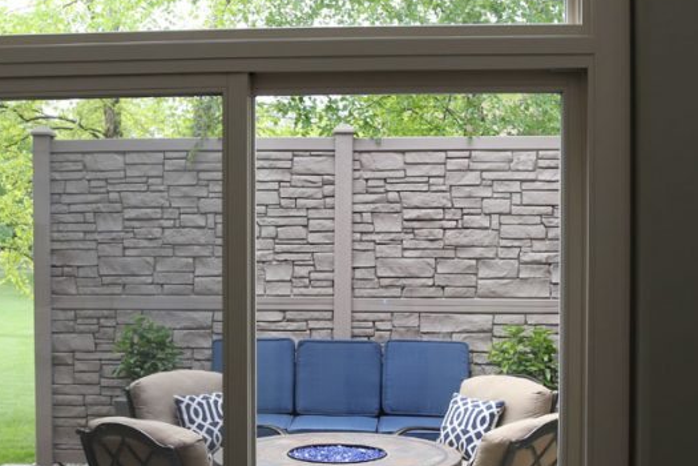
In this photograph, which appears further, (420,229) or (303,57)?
(420,229)

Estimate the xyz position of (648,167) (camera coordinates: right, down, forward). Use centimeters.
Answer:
(71, -15, 206)

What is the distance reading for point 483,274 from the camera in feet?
18.4

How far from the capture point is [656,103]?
6.79 ft

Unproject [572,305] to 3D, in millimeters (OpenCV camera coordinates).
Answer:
(570, 187, 2200)

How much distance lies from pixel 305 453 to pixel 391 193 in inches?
89.4

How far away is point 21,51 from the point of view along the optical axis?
2225mm

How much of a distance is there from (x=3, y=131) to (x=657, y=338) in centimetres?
178

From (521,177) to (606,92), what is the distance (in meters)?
3.22

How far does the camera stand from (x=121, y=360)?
89.6 inches

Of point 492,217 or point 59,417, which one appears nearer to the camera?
point 59,417

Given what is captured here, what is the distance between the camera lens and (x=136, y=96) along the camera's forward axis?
2.26 meters

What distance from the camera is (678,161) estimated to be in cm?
206

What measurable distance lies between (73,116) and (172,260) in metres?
0.47

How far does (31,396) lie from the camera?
2.29 metres

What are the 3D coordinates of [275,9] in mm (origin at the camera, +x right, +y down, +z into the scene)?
(-194, -585, 2255)

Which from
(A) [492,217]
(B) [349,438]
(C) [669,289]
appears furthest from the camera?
(A) [492,217]

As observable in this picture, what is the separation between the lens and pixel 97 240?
89.1 inches

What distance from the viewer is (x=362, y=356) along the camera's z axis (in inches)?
222

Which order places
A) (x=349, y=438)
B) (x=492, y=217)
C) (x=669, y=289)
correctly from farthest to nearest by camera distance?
(x=492, y=217) → (x=349, y=438) → (x=669, y=289)

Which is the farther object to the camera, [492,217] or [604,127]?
[492,217]

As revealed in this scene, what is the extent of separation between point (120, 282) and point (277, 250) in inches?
145

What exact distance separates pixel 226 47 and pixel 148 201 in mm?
455
